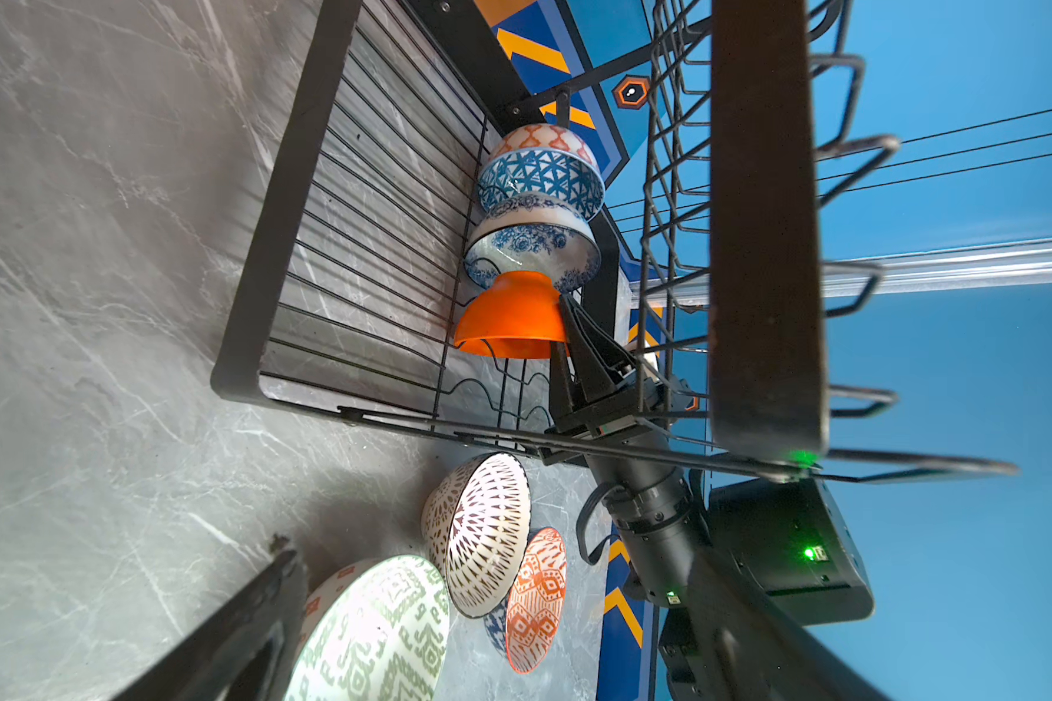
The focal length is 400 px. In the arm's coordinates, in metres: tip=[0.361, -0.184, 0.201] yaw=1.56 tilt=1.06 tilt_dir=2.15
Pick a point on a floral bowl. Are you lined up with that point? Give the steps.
Floral bowl: at (530, 244)
Spot straight below the gripper: (181, 466)
Offset right in the picture ~ 0.219 m
Offset up in the picture ~ 0.143 m
Picture right, in the arm's axes = (cos(yaw), sin(yaw)) = (cos(1.56), sin(1.56)) = (0.011, 1.000)
Picture up, in the arm's axes = (-sin(yaw), cos(yaw)) = (-1.000, 0.011)
Move = offset right * picture right + offset up * picture up = 0.219 * (0.011, 1.000) + 0.143 * (-1.000, 0.011) = (-0.141, 0.221) m
Target = tip + move = (0.361, -0.184) + (-0.141, 0.221) = (0.220, 0.037) m
Distance to move = sqrt((-0.141)**2 + 0.221**2) = 0.262 m
Lined up (within 0.02 m)? 0.262 >= 0.02, so no
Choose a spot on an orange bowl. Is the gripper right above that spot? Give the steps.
Orange bowl: at (508, 316)
Spot straight below the gripper: (181, 466)
Offset right in the picture ~ 0.156 m
Offset up in the picture ~ 0.079 m
Picture right, in the arm's axes = (cos(yaw), sin(yaw)) = (cos(1.56), sin(1.56)) = (0.011, 1.000)
Picture up, in the arm's axes = (-sin(yaw), cos(yaw)) = (-1.000, 0.011)
Move = offset right * picture right + offset up * picture up = 0.156 * (0.011, 1.000) + 0.079 * (-1.000, 0.011) = (-0.077, 0.157) m
Target = tip + move = (0.361, -0.184) + (-0.077, 0.157) = (0.284, -0.027) m
Distance to move = sqrt((-0.077)**2 + 0.157**2) = 0.175 m
Lined up (within 0.02 m)? 0.175 >= 0.02, so no
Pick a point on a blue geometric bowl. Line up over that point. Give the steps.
Blue geometric bowl: at (538, 177)
Spot straight below the gripper: (181, 466)
Offset right in the picture ~ 0.206 m
Offset up in the picture ~ 0.190 m
Picture right, in the arm's axes = (cos(yaw), sin(yaw)) = (cos(1.56), sin(1.56)) = (0.011, 1.000)
Picture up, in the arm's axes = (-sin(yaw), cos(yaw)) = (-1.000, 0.011)
Move = offset right * picture right + offset up * picture up = 0.206 * (0.011, 1.000) + 0.190 * (-1.000, 0.011) = (-0.188, 0.208) m
Target = tip + move = (0.361, -0.184) + (-0.188, 0.208) = (0.173, 0.024) m
Distance to move = sqrt((-0.188)**2 + 0.208**2) = 0.280 m
Lined up to begin with (within 0.02 m)? 0.280 >= 0.02, so no
